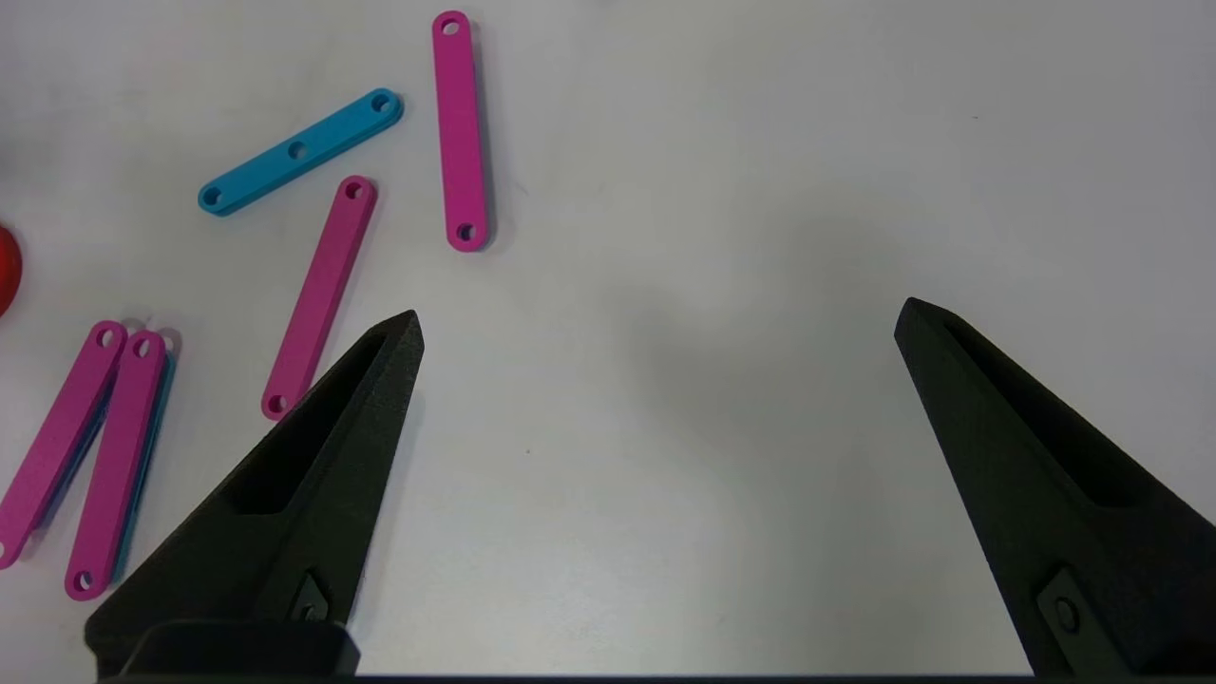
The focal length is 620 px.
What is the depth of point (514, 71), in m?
0.323
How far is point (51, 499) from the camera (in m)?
0.305
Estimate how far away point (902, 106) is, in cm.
29.7
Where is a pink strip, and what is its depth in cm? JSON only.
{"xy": [293, 371], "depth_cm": 30.1}
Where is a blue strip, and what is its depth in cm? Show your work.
Position in the image: (373, 112)
Endpoints: (202, 209), (400, 98)
Span in the image = sqrt((400 - 202)^2 + (209 - 98)^2) = 227 px
Physical span ≈ 12.0 cm
Distance = focal length * physical span / span in the image = 620 * 12.0 / 227 = 32.8 cm
